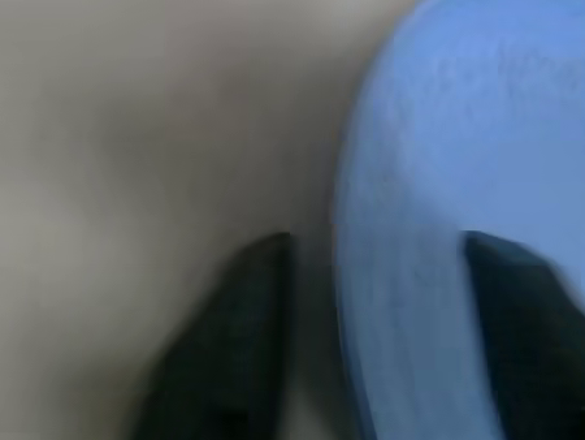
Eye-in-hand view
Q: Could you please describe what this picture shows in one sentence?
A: It is a blurry close-up of a smooth object with a curved edge on a grey-beige surface, with two dark gripper fingers reaching in from the bottom.
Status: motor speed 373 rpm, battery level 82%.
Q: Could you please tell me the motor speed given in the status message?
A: The motor speed is 373 rpm.
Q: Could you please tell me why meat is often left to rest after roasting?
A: Resting helps the meat hold on to its juices, so it stays moist when it is carved.
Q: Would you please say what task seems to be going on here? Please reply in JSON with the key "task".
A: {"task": "possibly grasping or releasing a blue, plate-like object by its rim"}
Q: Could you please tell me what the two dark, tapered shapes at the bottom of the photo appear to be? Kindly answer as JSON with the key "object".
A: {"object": "gripper fingers"}
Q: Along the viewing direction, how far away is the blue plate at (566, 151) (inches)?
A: 6.4 in
